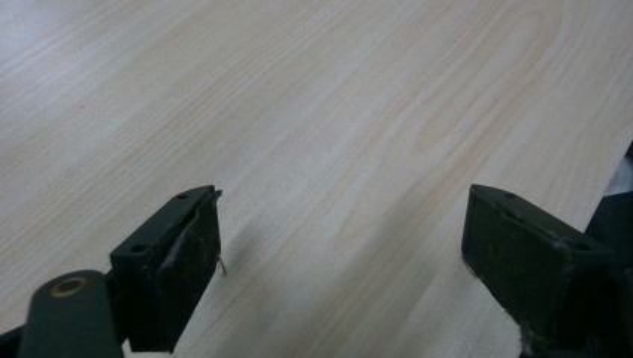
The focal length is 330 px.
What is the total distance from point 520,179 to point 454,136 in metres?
0.031

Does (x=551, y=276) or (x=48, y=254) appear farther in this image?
(x=48, y=254)

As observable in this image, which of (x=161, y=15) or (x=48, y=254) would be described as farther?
(x=161, y=15)

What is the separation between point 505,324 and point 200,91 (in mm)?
148

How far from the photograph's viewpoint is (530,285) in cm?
6.8

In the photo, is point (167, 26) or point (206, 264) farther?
point (167, 26)

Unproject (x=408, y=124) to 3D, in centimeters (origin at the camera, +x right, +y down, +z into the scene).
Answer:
(3.9, -2.3, 13.8)

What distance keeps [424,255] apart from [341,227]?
0.105ft

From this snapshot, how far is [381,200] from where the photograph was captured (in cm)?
12.5

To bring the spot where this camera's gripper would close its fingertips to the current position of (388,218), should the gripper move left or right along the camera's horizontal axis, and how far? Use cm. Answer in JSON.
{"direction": "right", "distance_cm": 1.8}

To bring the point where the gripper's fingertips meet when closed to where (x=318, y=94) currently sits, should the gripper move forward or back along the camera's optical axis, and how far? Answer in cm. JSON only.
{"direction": "forward", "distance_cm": 2.9}

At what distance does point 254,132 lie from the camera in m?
0.135

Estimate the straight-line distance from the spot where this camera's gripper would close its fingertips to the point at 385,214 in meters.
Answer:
0.020

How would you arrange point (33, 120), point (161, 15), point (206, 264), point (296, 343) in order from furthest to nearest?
point (161, 15) → point (33, 120) → point (296, 343) → point (206, 264)

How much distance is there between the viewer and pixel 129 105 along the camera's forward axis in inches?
5.43

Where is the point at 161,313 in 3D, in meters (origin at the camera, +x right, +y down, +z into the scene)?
(-0.030, 0.026, 0.063)

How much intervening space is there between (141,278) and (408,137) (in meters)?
0.110

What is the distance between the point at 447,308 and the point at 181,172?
4.35 inches

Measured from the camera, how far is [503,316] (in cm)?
11.1

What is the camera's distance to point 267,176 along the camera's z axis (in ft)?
0.419

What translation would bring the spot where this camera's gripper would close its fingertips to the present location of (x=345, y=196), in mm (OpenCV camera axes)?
(2, -1, 12)

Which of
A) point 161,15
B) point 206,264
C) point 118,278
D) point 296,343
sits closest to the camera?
point 118,278

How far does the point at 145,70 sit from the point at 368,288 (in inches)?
5.22

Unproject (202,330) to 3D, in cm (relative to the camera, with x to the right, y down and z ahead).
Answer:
(-3.8, 5.0, 10.8)

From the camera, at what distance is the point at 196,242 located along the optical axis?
7.7cm

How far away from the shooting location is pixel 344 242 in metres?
0.119

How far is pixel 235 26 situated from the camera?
15.5 centimetres
